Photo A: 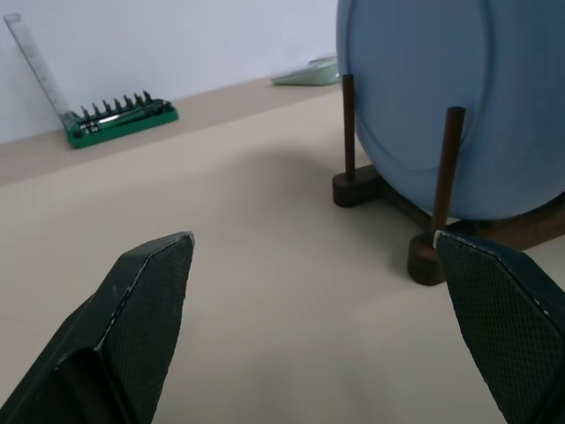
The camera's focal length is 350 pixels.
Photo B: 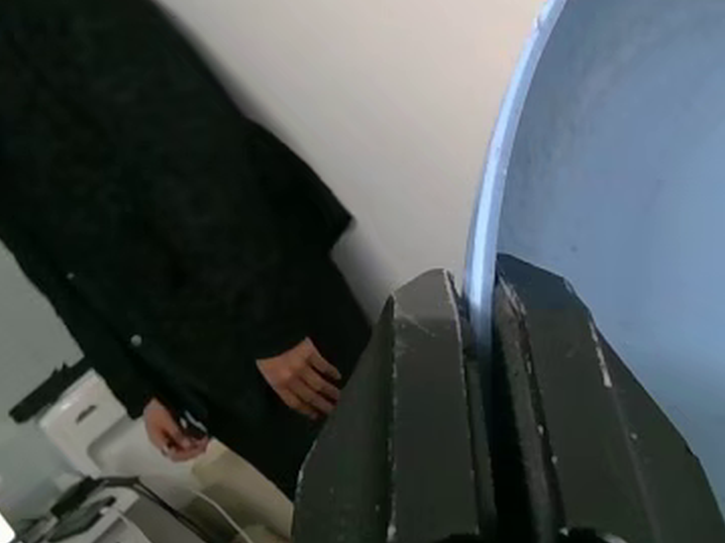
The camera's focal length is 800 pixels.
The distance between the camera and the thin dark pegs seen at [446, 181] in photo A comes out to 16.6 centimetres.
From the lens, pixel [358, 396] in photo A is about 13.2 centimetres away.
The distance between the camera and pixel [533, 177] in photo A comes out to 14.7 centimetres.
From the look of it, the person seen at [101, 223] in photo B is 102.1 centimetres from the camera.
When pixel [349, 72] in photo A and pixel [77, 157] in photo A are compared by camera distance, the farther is pixel [77, 157] in photo A.
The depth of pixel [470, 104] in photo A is 14.5 centimetres.
